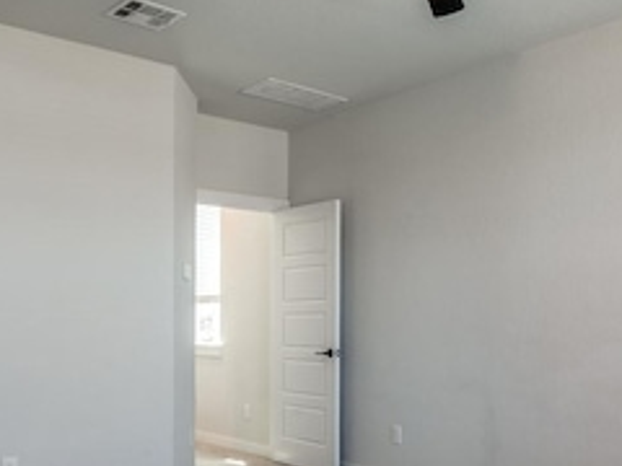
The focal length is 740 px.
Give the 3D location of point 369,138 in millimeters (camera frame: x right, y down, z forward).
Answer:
(462, -684, 5567)

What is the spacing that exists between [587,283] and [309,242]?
243 cm

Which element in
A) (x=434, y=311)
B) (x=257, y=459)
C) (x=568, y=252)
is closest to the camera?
(x=568, y=252)

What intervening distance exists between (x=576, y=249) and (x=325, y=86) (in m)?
2.08

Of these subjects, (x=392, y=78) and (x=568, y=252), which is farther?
(x=392, y=78)

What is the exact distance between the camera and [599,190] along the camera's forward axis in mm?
3991

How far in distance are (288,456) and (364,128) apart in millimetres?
2662

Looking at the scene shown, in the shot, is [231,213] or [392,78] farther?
[231,213]

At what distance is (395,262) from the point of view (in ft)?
17.4

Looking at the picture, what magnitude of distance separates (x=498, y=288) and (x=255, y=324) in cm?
273

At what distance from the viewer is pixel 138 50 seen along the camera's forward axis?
469 centimetres

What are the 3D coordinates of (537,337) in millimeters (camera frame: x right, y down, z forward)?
(1356, 625, 4244)

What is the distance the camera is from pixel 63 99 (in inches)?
180

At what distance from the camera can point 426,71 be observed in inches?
191

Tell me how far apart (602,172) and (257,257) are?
11.5ft

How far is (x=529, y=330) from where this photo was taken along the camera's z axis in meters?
4.29

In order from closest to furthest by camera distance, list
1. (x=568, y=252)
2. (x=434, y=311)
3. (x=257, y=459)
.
(x=568, y=252)
(x=434, y=311)
(x=257, y=459)

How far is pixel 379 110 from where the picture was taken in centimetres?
549

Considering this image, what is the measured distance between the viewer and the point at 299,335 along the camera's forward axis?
5.93 m

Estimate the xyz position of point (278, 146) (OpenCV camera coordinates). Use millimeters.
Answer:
(-227, -698, 6320)

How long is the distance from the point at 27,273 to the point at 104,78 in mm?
1245

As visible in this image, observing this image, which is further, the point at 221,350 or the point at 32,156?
the point at 221,350

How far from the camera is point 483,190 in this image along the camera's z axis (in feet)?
15.3
